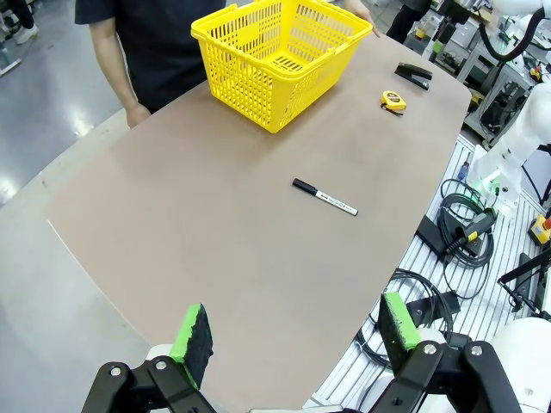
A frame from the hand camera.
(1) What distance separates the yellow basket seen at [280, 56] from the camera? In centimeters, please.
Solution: Looks like 79.1cm.
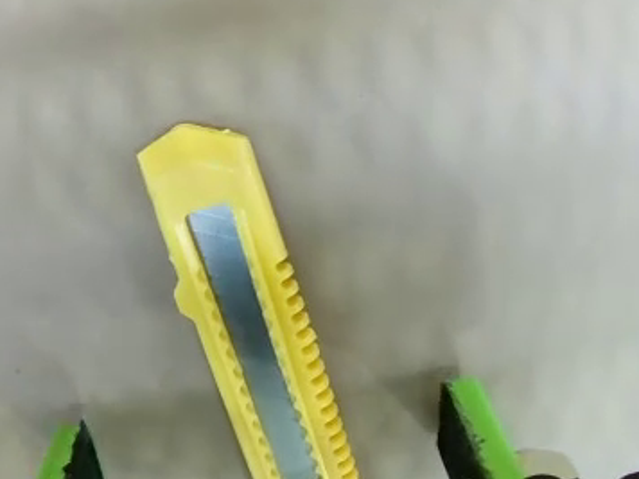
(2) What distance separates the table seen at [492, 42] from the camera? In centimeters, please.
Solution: Looks like 13.0cm.
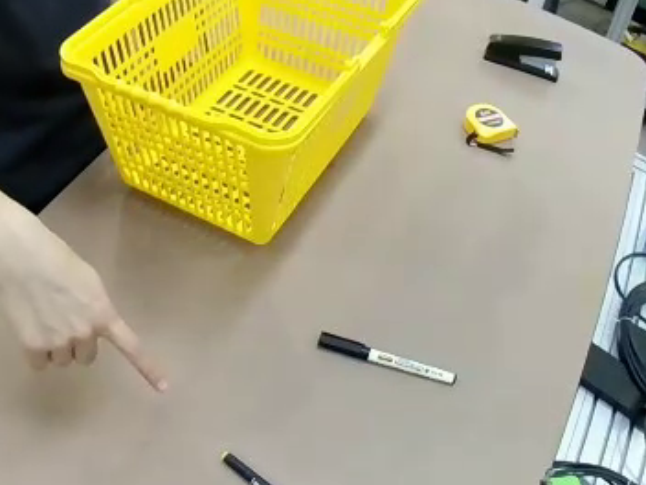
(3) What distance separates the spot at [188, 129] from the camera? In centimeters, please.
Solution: Looks like 56.8cm.
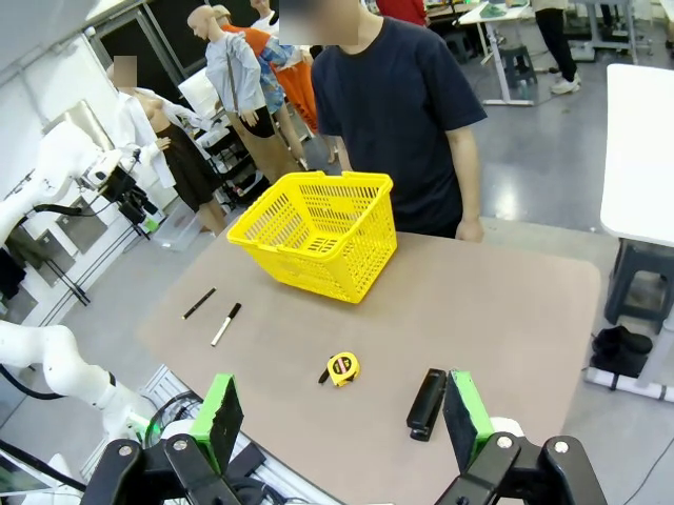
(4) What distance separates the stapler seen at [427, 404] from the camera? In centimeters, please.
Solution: Looks like 56.4cm.
